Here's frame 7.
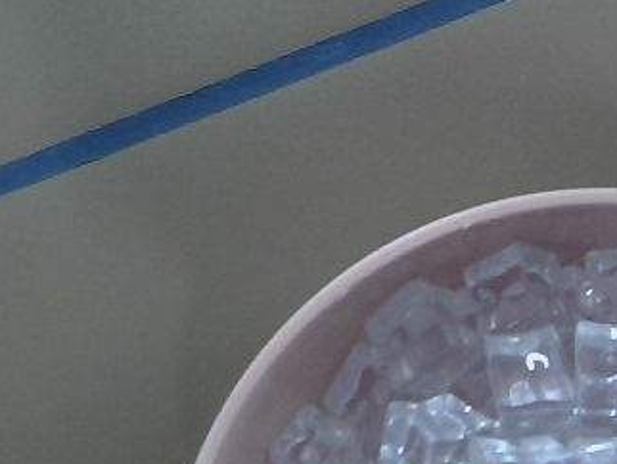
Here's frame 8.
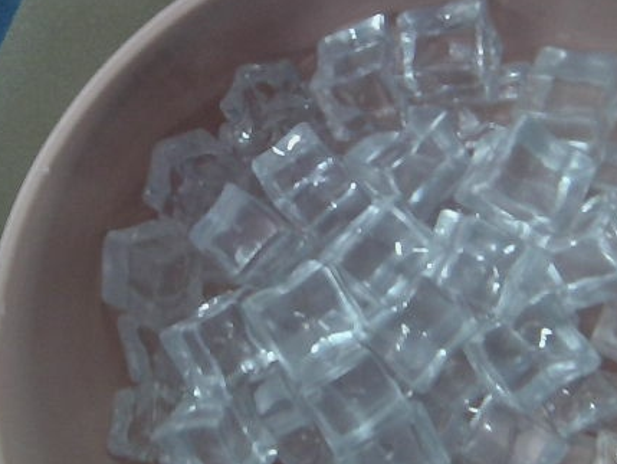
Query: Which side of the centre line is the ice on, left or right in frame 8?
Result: right
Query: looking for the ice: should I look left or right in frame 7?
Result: right
